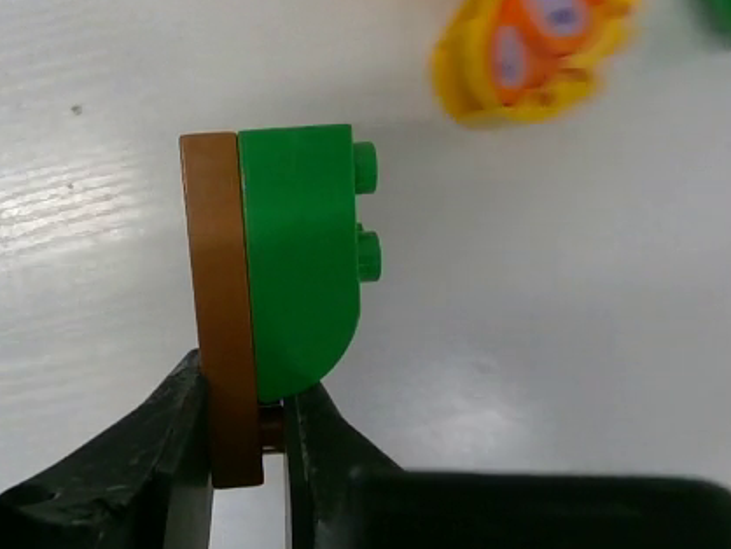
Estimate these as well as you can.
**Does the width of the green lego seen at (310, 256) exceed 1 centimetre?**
yes

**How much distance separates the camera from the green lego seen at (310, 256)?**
Its depth is about 0.12 metres.

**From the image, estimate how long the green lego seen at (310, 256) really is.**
I'd put the green lego seen at (310, 256) at 0.04 metres.

